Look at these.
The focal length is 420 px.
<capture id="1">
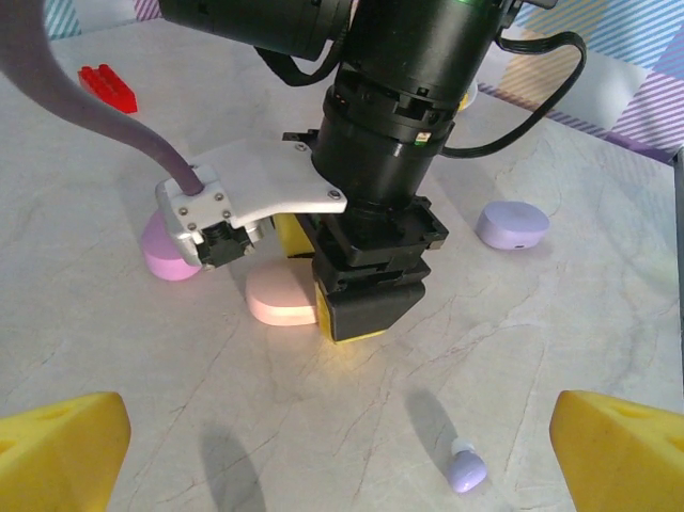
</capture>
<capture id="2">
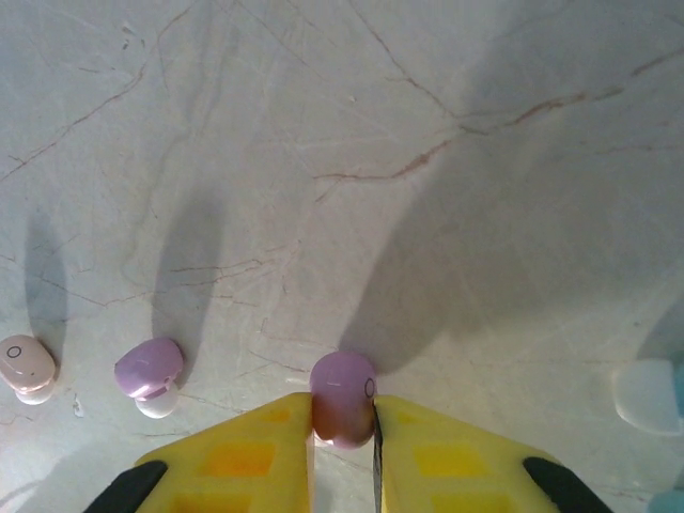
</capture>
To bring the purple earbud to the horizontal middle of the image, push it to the right.
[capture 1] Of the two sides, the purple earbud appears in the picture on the right.
